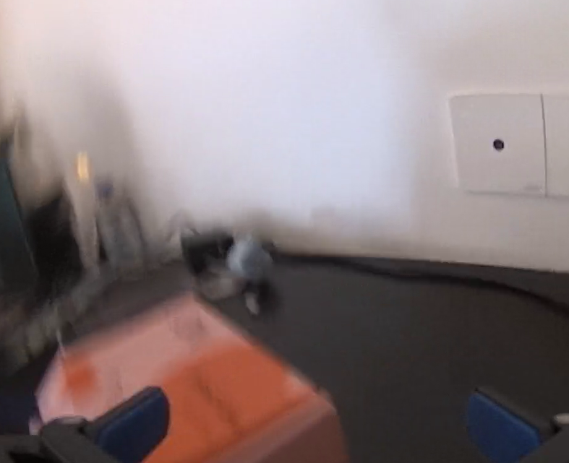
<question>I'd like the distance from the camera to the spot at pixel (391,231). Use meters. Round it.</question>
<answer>About 0.48 m</answer>
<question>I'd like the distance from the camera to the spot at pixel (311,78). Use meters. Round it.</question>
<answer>About 0.47 m</answer>
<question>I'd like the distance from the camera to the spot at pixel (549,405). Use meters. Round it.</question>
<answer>About 0.21 m</answer>
